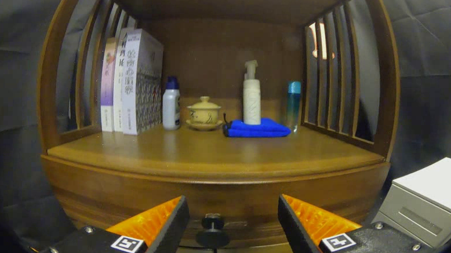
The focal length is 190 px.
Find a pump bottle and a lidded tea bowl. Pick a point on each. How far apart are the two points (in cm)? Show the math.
Pump bottle: at (251, 96), depth ~ 45.9 cm
Lidded tea bowl: at (204, 113), depth ~ 42.1 cm
Difference across the image ~ 12.1 cm
Depth difference = 45.9 - 42.1 = 3.8 cm
Total distance = sqrt(difference across the image**2 + depth difference**2) = sqrt(12.1**2 + 3.8**2) = 12.7 cm
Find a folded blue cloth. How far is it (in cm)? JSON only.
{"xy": [258, 128], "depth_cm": 39.1}
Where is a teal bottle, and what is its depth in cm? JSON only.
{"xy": [294, 103], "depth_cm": 46.5}
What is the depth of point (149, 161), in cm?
22.5
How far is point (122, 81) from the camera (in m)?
0.334
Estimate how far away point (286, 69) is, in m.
0.545
